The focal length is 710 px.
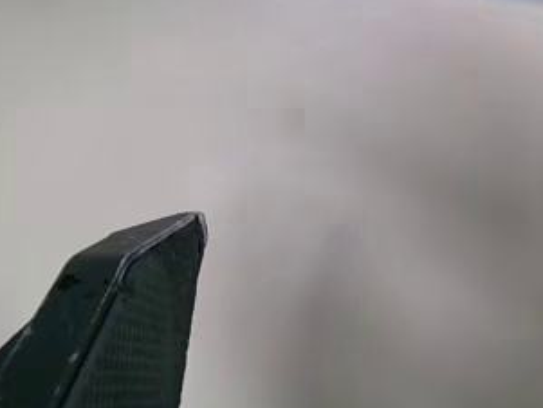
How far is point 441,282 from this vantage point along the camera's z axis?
0.14m

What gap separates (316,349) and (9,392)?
8.2 centimetres

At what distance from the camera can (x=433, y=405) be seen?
12.9 cm

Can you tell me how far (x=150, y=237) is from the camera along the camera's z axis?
0.09m

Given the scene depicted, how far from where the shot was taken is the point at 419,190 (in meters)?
0.16

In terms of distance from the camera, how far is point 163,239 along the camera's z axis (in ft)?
0.29

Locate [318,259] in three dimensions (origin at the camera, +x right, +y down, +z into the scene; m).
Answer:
(0.010, 0.011, 0.150)

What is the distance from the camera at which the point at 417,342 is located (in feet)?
0.45

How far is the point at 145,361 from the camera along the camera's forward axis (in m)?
0.08

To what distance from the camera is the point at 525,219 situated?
0.488 ft

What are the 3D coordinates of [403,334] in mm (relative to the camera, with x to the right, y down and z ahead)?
(26, 25, 138)

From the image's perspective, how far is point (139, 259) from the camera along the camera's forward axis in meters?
0.08

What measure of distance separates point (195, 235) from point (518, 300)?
71 mm

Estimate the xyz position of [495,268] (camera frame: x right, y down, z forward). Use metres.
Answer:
(0.046, 0.013, 0.143)
